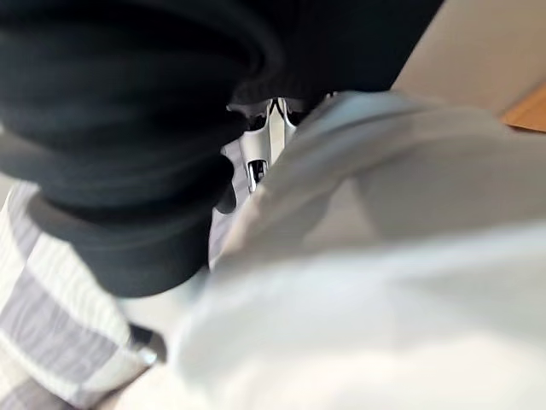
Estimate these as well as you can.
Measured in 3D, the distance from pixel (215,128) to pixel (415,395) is 8.7 cm.
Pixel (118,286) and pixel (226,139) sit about 6.0 cm from each other.
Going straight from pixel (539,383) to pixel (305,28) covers 12.7 cm.
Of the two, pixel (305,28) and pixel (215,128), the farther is pixel (305,28).
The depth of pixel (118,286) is 8.9 cm.
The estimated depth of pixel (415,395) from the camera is 7.0 cm.
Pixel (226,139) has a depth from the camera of 7.6 cm.
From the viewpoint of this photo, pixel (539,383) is 6.9 cm away.
